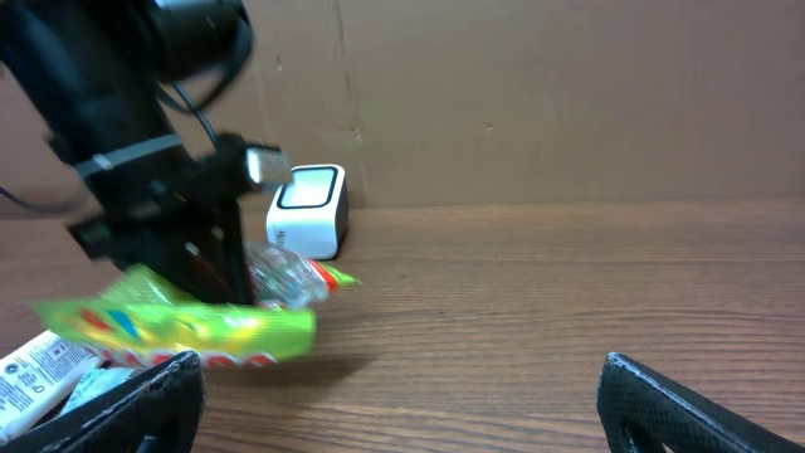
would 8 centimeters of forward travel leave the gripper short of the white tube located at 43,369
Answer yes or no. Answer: yes
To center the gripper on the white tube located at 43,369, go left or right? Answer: For the white tube located at 43,369, it's left.
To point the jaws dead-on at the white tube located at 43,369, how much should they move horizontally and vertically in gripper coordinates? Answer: Move 28.9 centimeters left and 17.1 centimeters down.
